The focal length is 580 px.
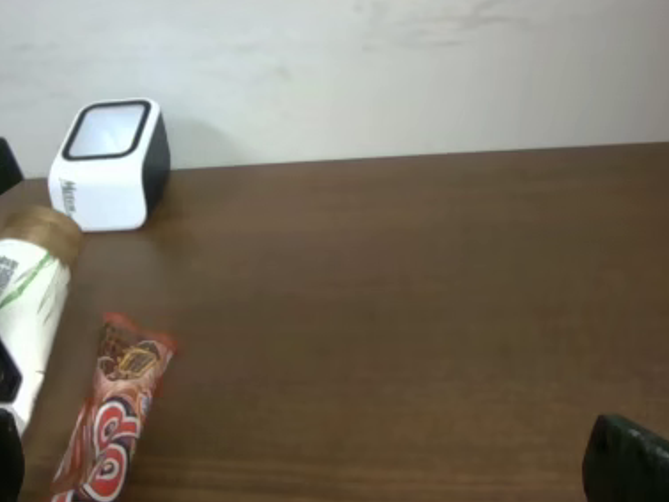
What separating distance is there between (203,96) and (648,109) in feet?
1.489

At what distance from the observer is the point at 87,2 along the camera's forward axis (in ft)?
1.810

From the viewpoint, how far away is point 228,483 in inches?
11.24

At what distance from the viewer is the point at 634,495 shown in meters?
0.086

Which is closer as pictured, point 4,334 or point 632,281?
point 4,334

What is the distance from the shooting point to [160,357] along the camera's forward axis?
0.334 metres

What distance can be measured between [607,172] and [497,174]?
0.099 m

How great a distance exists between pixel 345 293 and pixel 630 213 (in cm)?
25.1

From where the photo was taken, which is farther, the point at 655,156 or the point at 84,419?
the point at 655,156

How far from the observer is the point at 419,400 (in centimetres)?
32.5

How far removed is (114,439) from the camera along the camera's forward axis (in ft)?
0.949

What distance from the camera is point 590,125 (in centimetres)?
59.9

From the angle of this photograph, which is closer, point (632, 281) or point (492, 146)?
point (632, 281)

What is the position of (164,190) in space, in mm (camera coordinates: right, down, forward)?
(-179, -64, 594)

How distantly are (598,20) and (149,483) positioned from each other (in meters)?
0.542

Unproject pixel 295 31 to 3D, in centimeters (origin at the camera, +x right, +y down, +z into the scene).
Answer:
(-3.9, -21.8, 56.0)

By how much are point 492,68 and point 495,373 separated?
1.144 ft

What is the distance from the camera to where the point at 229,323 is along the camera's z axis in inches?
15.54

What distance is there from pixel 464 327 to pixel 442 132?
29.3 cm

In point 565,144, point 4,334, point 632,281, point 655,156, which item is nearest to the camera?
point 4,334

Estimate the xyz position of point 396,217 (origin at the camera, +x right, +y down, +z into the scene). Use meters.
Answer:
(0.053, -0.030, 0.509)

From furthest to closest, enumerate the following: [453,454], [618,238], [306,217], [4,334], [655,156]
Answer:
1. [655,156]
2. [306,217]
3. [618,238]
4. [453,454]
5. [4,334]

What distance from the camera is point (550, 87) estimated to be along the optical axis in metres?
0.580
